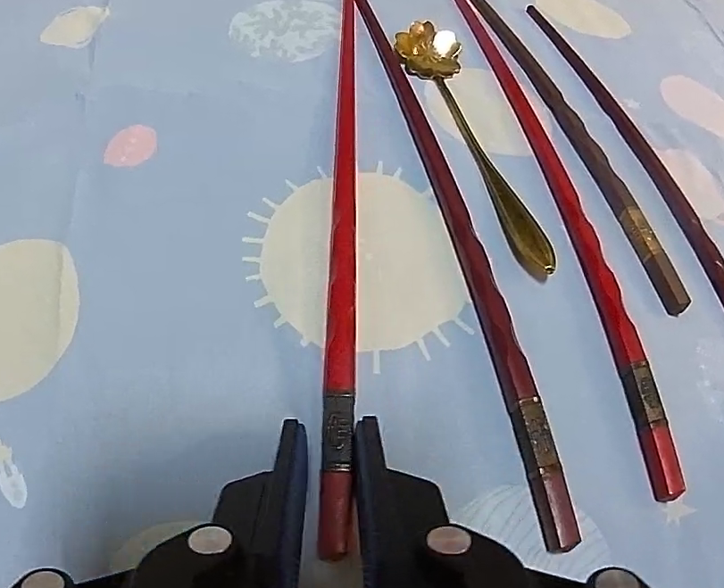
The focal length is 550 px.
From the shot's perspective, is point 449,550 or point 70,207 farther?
point 70,207

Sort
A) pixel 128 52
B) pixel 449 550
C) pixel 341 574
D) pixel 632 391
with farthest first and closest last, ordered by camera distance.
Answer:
pixel 128 52 > pixel 632 391 > pixel 341 574 > pixel 449 550

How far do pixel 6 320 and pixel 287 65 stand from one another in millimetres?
136

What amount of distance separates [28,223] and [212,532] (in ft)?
0.410

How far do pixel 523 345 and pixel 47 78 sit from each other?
205 mm

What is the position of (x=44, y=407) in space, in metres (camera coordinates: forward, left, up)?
(0.123, 0.082, -0.030)

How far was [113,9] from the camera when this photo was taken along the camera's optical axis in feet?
0.700

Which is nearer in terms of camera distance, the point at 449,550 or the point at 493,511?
the point at 449,550

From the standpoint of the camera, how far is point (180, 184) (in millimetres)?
163

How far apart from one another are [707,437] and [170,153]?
0.191 m

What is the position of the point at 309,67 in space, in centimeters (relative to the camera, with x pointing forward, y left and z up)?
(19.8, 1.9, 8.7)

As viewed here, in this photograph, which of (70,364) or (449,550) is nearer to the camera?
(449,550)

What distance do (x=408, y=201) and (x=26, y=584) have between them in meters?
0.143

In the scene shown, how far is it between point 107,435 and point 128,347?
0.081 ft

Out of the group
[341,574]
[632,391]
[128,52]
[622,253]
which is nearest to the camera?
[341,574]

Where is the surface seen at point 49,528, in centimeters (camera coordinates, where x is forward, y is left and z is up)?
(10.7, 7.4, -5.7)

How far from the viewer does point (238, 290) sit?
146 millimetres

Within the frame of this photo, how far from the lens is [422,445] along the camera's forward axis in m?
0.129

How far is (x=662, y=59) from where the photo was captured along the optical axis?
0.238 meters

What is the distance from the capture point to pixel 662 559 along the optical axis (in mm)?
116

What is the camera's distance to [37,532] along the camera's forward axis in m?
0.106

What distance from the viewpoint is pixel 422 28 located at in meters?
0.200

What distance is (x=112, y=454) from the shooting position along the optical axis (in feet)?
0.392
